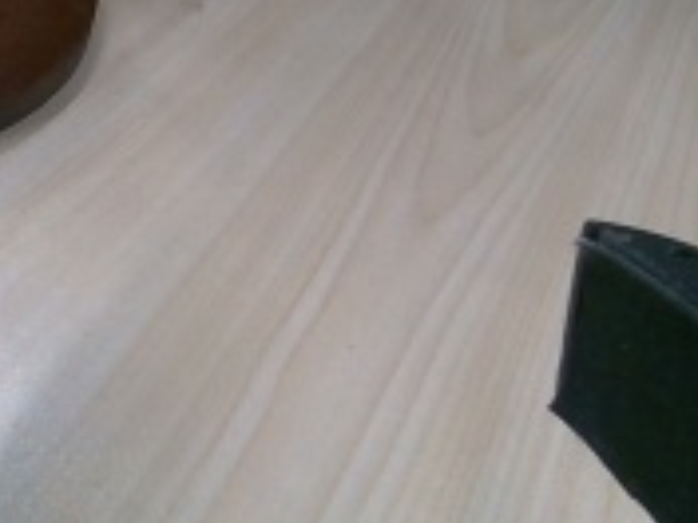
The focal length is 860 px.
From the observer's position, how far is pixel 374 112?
22.5 centimetres

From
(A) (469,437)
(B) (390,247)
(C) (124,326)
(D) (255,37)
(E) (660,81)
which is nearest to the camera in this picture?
(C) (124,326)

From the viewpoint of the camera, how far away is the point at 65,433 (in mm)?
141

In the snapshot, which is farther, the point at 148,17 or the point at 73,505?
the point at 148,17

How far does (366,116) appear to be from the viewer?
0.727ft

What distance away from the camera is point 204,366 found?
16.0cm

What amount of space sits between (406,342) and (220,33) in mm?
93

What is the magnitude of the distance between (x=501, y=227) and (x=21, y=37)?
4.77 inches

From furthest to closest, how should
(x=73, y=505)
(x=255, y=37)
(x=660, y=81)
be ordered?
(x=660, y=81) → (x=255, y=37) → (x=73, y=505)

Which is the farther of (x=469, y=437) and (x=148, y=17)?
(x=148, y=17)

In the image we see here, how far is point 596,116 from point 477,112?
0.042 meters

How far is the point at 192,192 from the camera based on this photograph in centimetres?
18.3

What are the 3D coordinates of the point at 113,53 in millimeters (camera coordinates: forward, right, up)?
(197, -56, 50)

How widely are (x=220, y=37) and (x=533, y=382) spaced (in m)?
0.110

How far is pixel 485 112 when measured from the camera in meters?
0.244

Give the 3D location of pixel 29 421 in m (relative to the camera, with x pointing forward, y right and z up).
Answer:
(0.139, -0.053, -0.027)

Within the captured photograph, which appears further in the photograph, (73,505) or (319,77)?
(319,77)

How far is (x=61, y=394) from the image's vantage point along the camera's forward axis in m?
0.144

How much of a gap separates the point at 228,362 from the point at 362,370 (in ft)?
0.093

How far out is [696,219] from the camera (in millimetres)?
254

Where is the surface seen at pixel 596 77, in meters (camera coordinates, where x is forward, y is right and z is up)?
(0.278, 0.073, 0.056)

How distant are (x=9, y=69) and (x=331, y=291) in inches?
3.22

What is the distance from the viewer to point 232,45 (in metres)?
0.217
